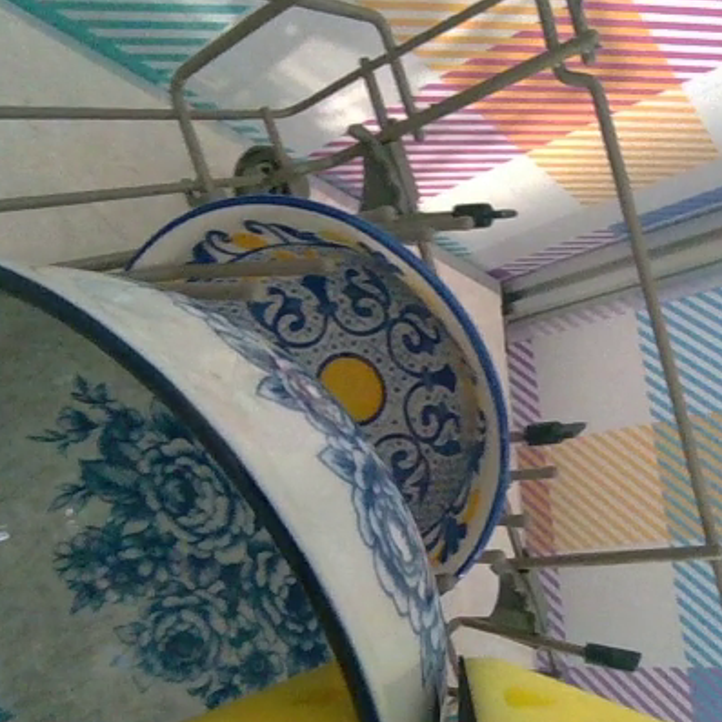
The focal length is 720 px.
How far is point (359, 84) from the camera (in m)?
0.32
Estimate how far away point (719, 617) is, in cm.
48.6
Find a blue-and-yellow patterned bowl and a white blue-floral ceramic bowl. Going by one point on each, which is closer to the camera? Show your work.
Blue-and-yellow patterned bowl: at (366, 368), depth ≈ 22.1 cm
White blue-floral ceramic bowl: at (111, 531), depth ≈ 14.3 cm
Comparison: 14.3 < 22.1
Closer to the camera: white blue-floral ceramic bowl
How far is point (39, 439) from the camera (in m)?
0.13
